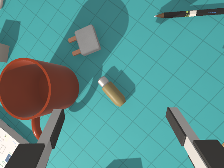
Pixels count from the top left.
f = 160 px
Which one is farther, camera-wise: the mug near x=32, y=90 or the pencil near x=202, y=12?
the mug
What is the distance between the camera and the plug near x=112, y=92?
about 23.0 centimetres
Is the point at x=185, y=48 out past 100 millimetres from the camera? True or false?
true
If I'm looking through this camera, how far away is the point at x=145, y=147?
about 23.7 centimetres
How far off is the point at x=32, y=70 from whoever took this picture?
about 24.2 centimetres
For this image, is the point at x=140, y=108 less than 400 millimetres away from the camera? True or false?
true
